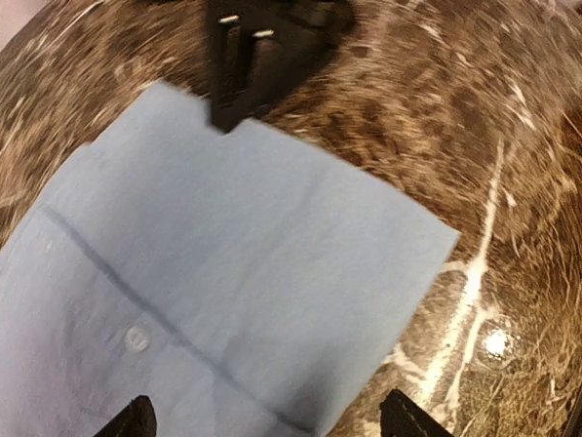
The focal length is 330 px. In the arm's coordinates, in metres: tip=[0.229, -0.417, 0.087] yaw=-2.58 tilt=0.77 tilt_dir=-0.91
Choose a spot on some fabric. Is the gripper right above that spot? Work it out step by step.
Fabric: at (232, 278)
Going straight down, the gripper lands at: (277, 397)
Error right in the picture ~ -0.020 m
Error up in the picture ~ 0.053 m
Picture right, in the arm's axes = (cos(yaw), sin(yaw)) = (cos(-2.58), sin(-2.58)) = (-0.846, -0.533)
Picture up, in the arm's axes = (-sin(yaw), cos(yaw)) = (0.533, -0.846)
Move = error right * picture right + error up * picture up = -0.020 * (-0.846, -0.533) + 0.053 * (0.533, -0.846) = (0.045, -0.034) m
Target = tip + move = (0.229, -0.417) + (0.045, -0.034) = (0.274, -0.451) m
Length of the move = sqrt(0.045**2 + (-0.034)**2) = 0.056 m
Lined up (within 0.02 m)? 0.056 >= 0.02, so no
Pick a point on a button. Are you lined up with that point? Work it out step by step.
Button: at (136, 337)
Going straight down, the gripper lands at: (277, 397)
Error right in the picture ~ -0.066 m
Error up in the picture ~ 0.025 m
Picture right, in the arm's axes = (cos(yaw), sin(yaw)) = (cos(-2.58), sin(-2.58)) = (-0.846, -0.533)
Picture up, in the arm's axes = (-sin(yaw), cos(yaw)) = (0.533, -0.846)
Move = error right * picture right + error up * picture up = -0.066 * (-0.846, -0.533) + 0.025 * (0.533, -0.846) = (0.069, 0.014) m
Target = tip + move = (0.229, -0.417) + (0.069, 0.014) = (0.298, -0.403) m
Length of the move = sqrt(0.069**2 + 0.014**2) = 0.070 m
Lined up (within 0.02 m)? 0.070 >= 0.02, so no
